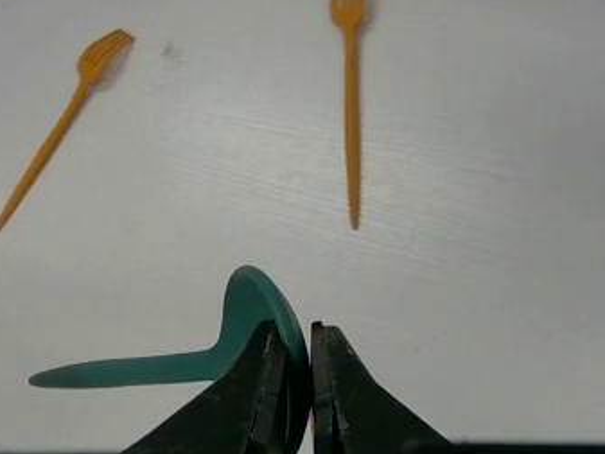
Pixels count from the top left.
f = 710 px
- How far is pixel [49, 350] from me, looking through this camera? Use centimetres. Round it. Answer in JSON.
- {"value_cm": 48}
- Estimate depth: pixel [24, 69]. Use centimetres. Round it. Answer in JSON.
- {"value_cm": 54}
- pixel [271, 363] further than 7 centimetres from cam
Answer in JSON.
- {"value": true}
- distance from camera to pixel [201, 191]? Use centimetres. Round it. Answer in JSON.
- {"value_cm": 47}
